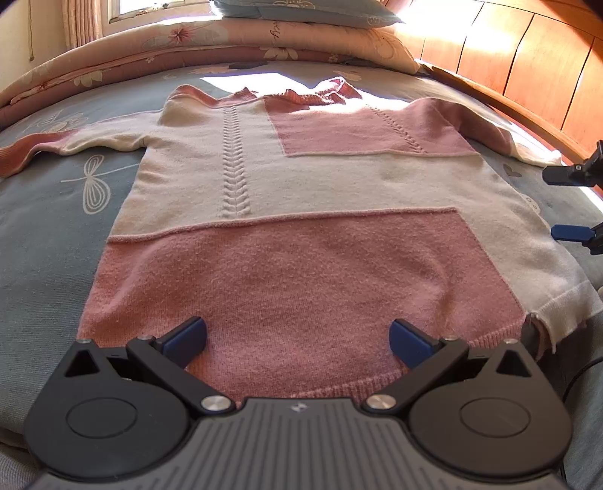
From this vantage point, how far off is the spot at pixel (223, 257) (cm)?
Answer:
18.0
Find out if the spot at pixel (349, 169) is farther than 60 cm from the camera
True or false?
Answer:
false
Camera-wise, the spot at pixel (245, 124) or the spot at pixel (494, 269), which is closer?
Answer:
spot at pixel (494, 269)
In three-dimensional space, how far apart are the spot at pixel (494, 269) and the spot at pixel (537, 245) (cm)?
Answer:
9.8
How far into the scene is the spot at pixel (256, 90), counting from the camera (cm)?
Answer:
48.3
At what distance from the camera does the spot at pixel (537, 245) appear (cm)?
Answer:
21.7
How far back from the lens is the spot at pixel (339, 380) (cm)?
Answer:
13.1
